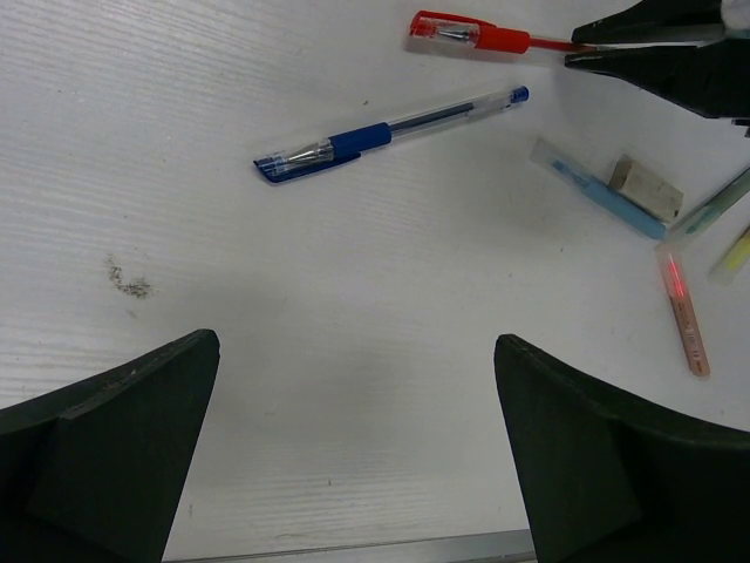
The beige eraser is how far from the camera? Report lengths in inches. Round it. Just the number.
11

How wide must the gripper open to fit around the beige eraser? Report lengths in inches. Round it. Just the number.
1

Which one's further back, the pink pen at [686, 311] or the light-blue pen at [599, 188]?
pink pen

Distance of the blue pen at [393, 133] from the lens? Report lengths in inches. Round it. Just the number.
9

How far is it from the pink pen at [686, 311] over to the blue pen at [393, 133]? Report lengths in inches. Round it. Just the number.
10

